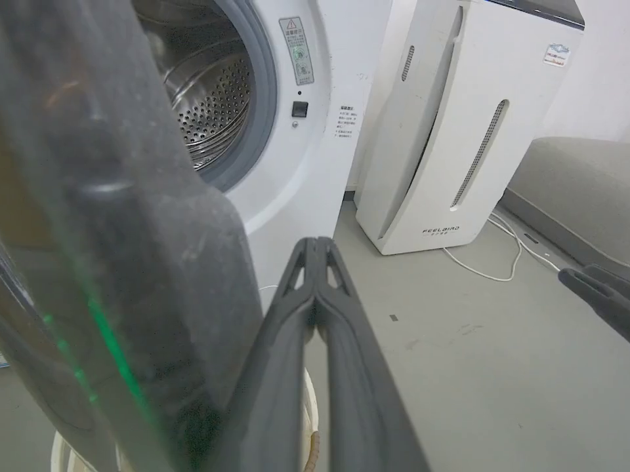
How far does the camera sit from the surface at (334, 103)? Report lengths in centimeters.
It's 44.2 centimeters away.
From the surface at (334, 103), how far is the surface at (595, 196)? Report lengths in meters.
Looks like 1.078 meters.
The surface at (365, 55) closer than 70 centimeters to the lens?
Yes
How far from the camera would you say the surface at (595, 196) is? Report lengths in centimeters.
101.9 centimeters or so.
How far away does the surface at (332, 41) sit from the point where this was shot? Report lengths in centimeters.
Its depth is about 39.3 centimeters.
